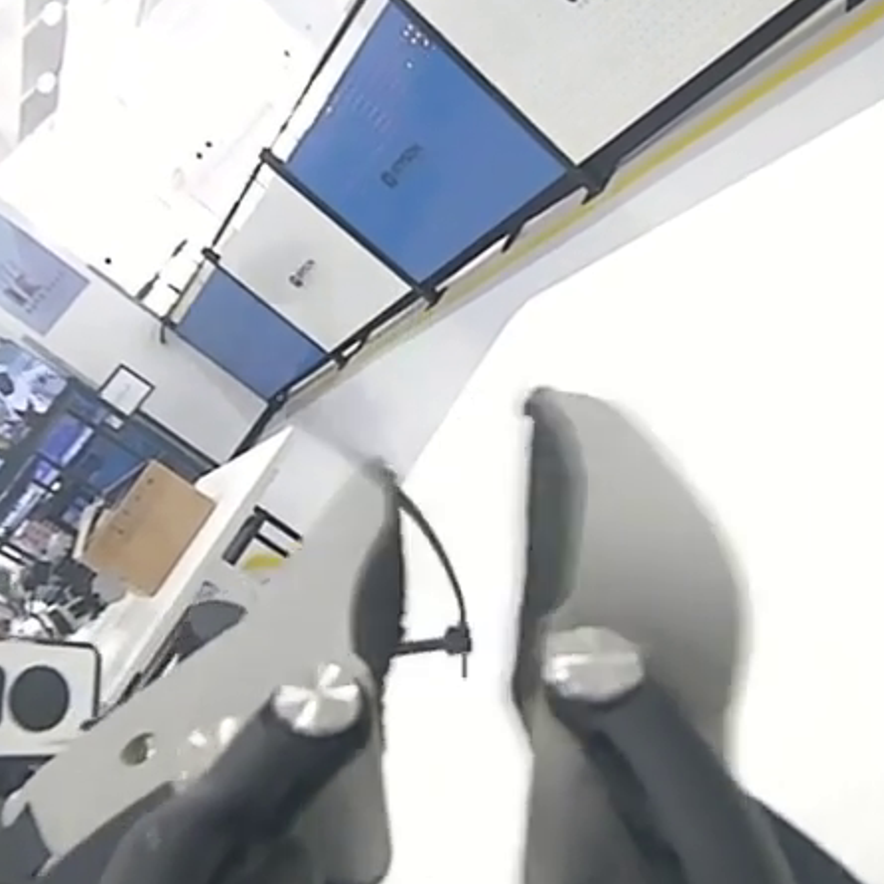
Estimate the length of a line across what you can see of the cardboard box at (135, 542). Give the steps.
Physical size ≈ 22.8 cm
Opposite edges: (112, 578), (179, 477)
Size in the image = √((179 - 112)² + (578 - 477)²) = 121 px
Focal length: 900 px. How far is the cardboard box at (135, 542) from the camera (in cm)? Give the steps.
Distance = focal length × physical size / size in the image = 900 × 22.8 / 121 = 169.6 cm
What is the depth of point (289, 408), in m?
4.961
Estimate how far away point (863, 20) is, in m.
2.217
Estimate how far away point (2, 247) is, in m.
4.328
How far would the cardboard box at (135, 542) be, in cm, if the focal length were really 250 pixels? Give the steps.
Distance = focal length × physical size / size in the image = 250 × 22.8 / 121 = 47.1 cm
